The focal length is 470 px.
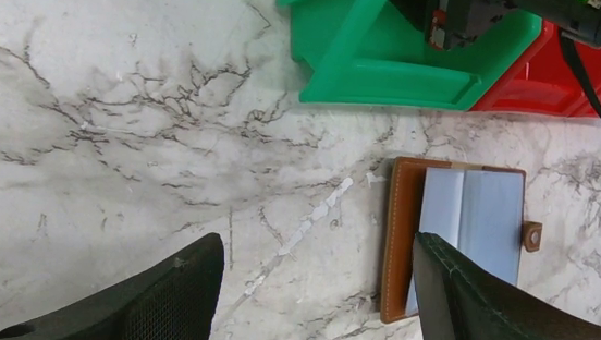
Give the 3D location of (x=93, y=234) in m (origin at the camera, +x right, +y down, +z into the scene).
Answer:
(-0.088, 0.028, 0.209)

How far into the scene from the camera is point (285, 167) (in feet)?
0.847

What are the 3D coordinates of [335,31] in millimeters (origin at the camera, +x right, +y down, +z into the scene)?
(16, -61, 209)

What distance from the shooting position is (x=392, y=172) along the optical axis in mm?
285

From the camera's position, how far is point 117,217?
21.4cm

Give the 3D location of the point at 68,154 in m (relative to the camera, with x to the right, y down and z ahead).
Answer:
(-0.095, -0.006, 0.203)

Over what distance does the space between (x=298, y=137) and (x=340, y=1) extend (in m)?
0.081

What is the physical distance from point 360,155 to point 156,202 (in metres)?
0.122

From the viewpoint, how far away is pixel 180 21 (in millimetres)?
224

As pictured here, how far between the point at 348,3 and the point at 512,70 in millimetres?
118

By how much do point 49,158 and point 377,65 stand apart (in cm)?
14.9

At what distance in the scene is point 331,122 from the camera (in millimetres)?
272

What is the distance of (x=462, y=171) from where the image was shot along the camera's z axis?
32.2 centimetres

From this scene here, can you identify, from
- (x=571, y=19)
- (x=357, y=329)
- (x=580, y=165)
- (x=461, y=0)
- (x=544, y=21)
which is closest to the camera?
(x=571, y=19)

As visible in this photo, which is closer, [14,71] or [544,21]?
[14,71]

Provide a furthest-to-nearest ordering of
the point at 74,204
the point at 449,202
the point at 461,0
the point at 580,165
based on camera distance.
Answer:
the point at 580,165 > the point at 449,202 > the point at 74,204 > the point at 461,0

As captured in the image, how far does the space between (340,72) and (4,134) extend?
0.456ft

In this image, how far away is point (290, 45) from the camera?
0.255 metres

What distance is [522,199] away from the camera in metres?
0.360

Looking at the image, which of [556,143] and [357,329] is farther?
[556,143]

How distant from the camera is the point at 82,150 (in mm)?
206

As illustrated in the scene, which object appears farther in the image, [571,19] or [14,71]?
[14,71]

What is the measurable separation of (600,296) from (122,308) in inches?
20.79
